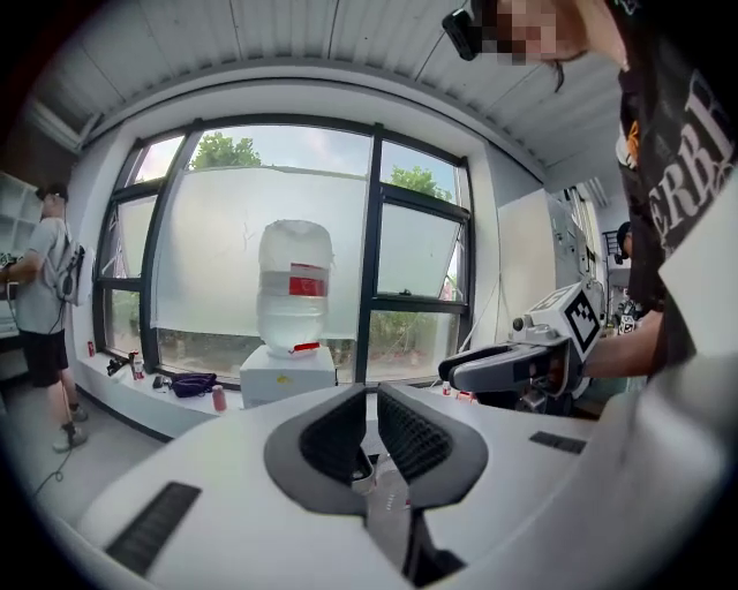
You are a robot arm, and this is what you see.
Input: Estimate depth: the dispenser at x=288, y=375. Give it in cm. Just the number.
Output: 48.0
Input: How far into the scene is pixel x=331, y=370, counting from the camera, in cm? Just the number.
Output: 53.3
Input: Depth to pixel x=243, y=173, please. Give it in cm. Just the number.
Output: 98.4
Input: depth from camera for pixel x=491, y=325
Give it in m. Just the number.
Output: 1.221
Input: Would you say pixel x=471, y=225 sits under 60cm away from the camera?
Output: no
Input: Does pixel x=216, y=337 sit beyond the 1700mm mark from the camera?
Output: no
